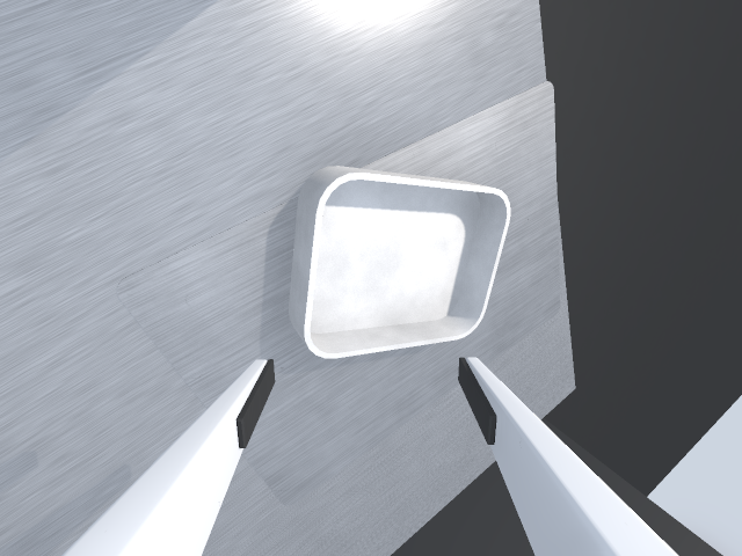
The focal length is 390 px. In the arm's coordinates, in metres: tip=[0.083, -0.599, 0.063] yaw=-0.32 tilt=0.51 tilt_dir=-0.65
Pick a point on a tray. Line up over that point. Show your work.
Tray: at (392, 260)
Going straight down, the gripper lands at: (261, 248)
Offset right in the picture ≈ 0.092 m
Offset up in the picture ≈ -0.023 m
Picture right, in the arm's axes = (cos(yaw), sin(yaw)) = (cos(-0.32), sin(-0.32)) = (0.949, -0.315)
Picture up, in the arm's axes = (-sin(yaw), cos(yaw)) = (0.315, 0.949)
Move = offset right · picture right + offset up · picture up = 0.092 · (0.949, -0.315) + (-0.023) · (0.315, 0.949) = (0.080, -0.051) m
New position = tip + move = (0.083, -0.599) + (0.080, -0.051) = (0.163, -0.650) m
Distance to move = √(0.080² + (-0.051)²) = 0.095 m
Lined up to begin with (within 0.02 m)? 0.095 ≥ 0.02, so no
